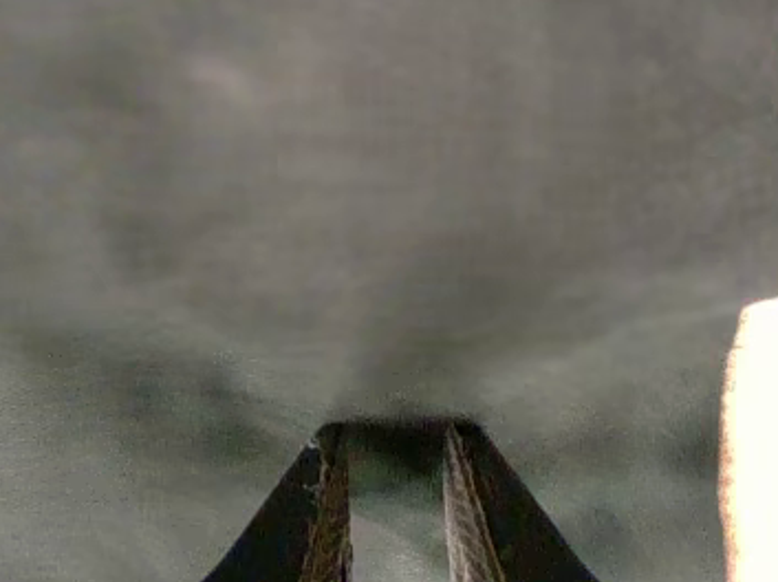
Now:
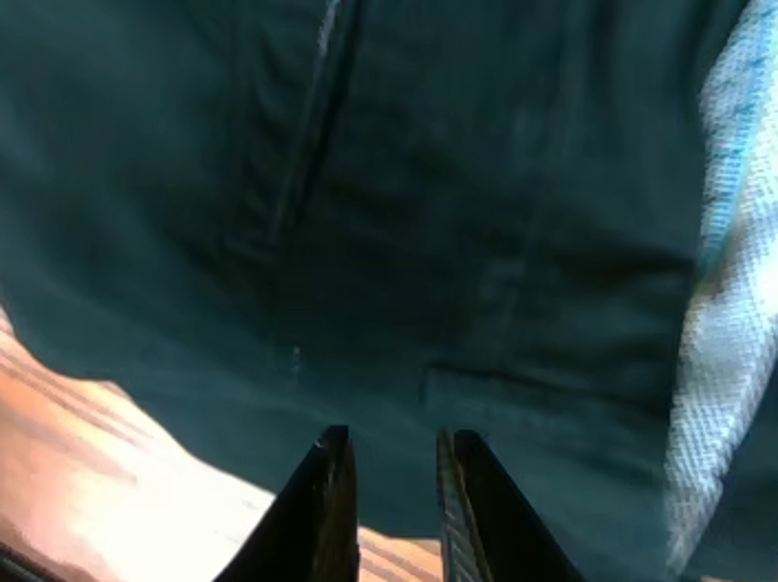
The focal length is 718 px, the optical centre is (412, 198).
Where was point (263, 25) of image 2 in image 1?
out of view
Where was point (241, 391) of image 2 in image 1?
out of view
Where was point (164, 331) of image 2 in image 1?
out of view
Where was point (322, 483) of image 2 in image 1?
on the gripper
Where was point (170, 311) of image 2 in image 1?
out of view
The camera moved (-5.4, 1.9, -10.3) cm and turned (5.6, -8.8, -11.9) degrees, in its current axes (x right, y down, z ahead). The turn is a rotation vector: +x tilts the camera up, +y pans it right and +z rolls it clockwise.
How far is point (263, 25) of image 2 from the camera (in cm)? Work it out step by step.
Match in image 1: out of view, so can't triangulate
Depth by eye ≈ 21.7 cm
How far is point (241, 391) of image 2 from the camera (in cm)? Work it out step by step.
Match in image 1: out of view, so can't triangulate
Depth by eye ≈ 26.3 cm
